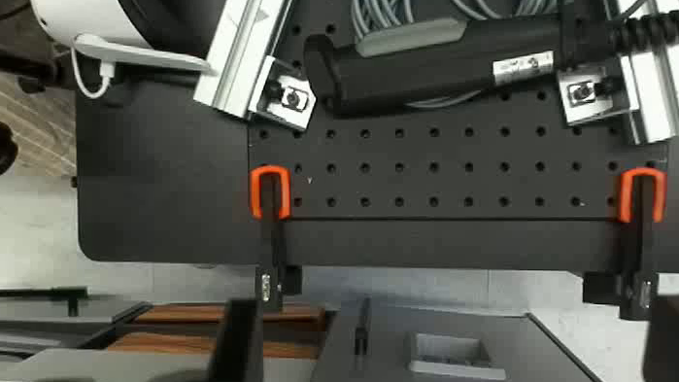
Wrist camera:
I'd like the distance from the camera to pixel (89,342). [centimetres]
Approximately 96.6 centimetres
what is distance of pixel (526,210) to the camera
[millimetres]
Approximately 526 millimetres
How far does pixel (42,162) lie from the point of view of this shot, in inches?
Approximately 38.7 inches
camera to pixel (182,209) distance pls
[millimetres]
Approximately 562 millimetres
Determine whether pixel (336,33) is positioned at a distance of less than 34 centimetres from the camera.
No
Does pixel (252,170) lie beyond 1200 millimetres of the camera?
No
